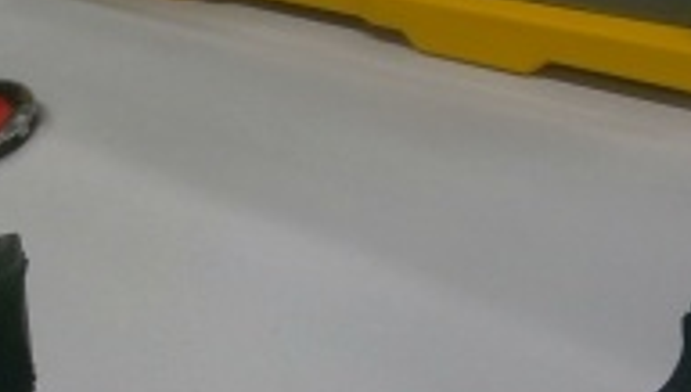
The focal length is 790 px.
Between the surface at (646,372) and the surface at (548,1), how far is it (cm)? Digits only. 16.3
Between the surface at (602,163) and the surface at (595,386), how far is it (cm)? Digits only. 9.6
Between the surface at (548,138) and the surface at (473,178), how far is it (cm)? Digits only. 3.5
